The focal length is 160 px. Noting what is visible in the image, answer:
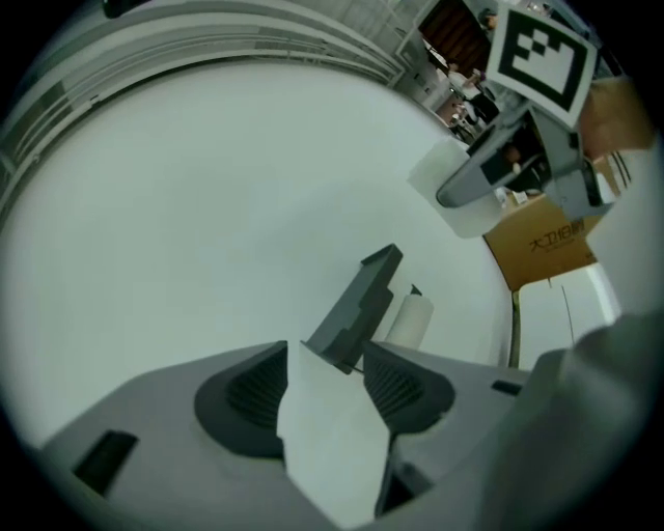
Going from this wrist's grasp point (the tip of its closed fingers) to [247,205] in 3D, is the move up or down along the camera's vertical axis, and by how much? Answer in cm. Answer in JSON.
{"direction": "up", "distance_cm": 15.3}

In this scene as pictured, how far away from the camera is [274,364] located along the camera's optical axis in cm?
7.7

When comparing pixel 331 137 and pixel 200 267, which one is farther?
pixel 331 137

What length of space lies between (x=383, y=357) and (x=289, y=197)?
0.924 feet

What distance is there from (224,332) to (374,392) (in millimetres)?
192

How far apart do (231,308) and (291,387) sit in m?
0.138

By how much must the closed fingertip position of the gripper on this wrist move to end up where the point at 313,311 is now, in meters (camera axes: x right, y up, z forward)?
(-0.036, -0.016, 0.119)

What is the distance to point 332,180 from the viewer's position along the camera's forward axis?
322mm

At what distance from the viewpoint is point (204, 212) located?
20.3cm

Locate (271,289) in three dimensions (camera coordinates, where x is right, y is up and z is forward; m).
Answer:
(-0.088, -0.035, 0.214)

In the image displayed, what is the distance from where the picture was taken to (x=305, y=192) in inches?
11.24

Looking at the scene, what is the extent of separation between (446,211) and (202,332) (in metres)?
0.326

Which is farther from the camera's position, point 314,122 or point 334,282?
point 314,122

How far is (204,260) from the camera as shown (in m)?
0.187

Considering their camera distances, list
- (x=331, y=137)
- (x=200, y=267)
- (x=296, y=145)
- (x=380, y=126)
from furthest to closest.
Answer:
(x=380, y=126), (x=331, y=137), (x=296, y=145), (x=200, y=267)

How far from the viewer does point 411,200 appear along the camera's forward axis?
0.431 metres

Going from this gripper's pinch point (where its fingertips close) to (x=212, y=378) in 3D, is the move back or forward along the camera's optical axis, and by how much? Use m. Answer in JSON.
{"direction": "back", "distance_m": 0.068}

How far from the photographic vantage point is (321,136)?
0.368 m

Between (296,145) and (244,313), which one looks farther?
(296,145)

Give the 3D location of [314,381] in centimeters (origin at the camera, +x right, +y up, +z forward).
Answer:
(-2.6, -17.1, 19.9)

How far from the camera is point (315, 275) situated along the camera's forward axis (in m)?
0.246

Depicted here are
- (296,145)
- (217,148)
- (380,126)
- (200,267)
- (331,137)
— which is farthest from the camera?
(380,126)

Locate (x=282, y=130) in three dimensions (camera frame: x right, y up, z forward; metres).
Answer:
(-0.130, 0.354, 0.323)

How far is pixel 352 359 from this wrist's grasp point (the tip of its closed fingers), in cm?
13.3

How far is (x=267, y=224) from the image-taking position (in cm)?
23.8

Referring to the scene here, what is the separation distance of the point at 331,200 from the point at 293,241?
0.124 meters

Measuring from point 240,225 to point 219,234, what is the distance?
35 millimetres
